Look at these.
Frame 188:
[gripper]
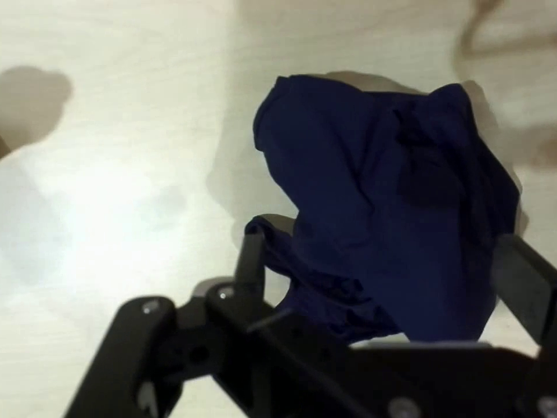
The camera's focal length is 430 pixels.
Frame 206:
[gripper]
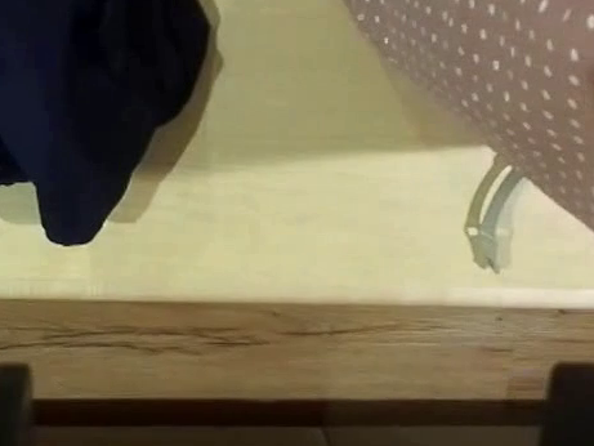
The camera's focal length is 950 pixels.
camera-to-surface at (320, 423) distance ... 132.4 cm
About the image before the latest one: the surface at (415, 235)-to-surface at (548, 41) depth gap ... 11.2 cm
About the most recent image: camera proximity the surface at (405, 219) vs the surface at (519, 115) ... The surface at (519, 115)
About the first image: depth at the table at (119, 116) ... 42.9 cm
